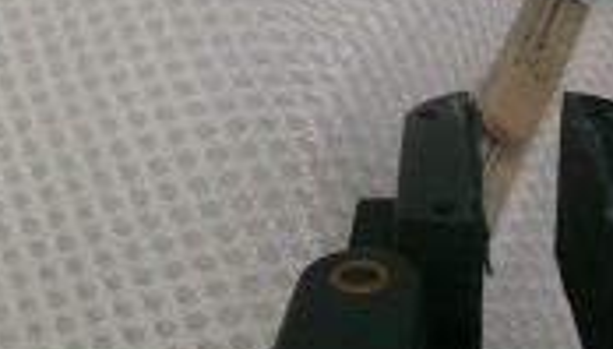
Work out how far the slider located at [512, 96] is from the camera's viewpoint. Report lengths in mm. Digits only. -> 147
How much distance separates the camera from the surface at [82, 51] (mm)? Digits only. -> 139
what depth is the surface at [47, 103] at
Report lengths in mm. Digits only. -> 136
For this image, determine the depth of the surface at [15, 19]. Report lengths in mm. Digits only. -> 140
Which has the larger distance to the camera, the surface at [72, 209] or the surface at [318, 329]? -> surface at [72, 209]
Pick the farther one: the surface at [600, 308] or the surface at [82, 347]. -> surface at [82, 347]
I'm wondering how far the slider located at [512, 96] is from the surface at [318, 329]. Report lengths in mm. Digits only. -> 93
